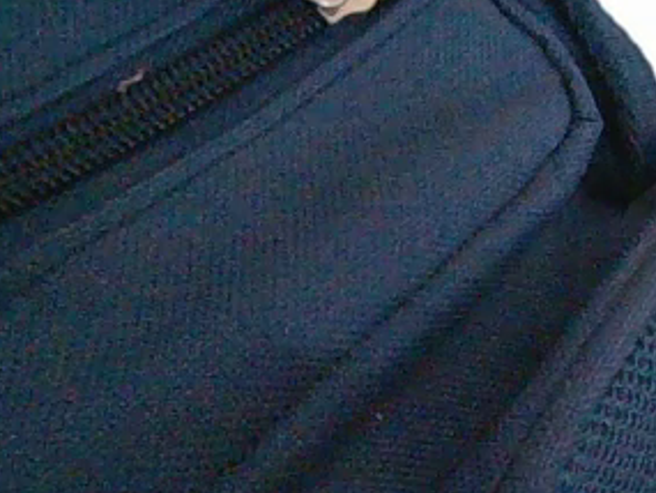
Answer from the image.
**how far is the spot at (500, 130) from the spot at (254, 26) in real life**
3.9 centimeters

**depth from camera for the spot at (12, 238)**
9.9 centimeters

**Is the separation between the spot at (500, 130) and the camera under 7.8 centimeters? Write 1 for yes and 0 for no.**
0

